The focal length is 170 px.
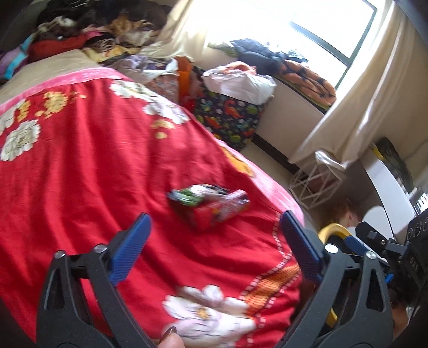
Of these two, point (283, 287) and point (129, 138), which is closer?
point (283, 287)

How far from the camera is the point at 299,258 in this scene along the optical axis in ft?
0.24

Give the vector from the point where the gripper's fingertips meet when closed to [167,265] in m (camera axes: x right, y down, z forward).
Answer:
(-0.048, 0.065, 0.017)

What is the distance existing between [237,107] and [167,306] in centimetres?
105.9

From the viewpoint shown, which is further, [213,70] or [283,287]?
[213,70]

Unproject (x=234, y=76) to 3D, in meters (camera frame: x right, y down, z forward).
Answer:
(0.130, -0.582, 0.901)

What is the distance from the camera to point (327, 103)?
102.2 cm

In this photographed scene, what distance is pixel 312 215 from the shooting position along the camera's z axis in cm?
118.1

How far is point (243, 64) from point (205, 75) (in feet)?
0.90

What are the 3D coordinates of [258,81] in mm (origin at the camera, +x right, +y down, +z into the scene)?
(292, -587, 940)

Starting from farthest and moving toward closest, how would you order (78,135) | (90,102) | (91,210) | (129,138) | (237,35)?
(237,35) → (90,102) → (129,138) → (78,135) → (91,210)

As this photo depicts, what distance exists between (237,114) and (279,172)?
0.69m

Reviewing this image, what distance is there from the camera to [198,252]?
0.593 feet

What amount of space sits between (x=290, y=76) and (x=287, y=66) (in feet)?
0.35

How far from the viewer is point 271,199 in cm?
30.7

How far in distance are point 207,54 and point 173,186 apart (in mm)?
1581

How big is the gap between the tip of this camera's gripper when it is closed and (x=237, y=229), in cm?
12.1

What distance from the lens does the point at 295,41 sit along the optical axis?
4.348ft

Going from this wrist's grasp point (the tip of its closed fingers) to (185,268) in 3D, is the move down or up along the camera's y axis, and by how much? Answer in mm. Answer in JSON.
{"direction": "down", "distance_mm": 74}

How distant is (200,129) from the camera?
32.9cm

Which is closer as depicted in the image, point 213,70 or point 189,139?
point 189,139

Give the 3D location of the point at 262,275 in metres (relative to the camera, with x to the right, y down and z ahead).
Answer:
(0.069, 0.148, 0.191)

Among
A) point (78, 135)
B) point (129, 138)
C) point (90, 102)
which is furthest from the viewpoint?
point (90, 102)

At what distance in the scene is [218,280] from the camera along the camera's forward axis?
0.17 metres

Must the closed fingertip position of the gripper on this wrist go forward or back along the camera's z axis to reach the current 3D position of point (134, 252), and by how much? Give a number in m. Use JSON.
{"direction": "back", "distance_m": 0.053}

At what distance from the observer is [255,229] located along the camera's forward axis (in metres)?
0.25

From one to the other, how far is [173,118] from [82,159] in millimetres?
212
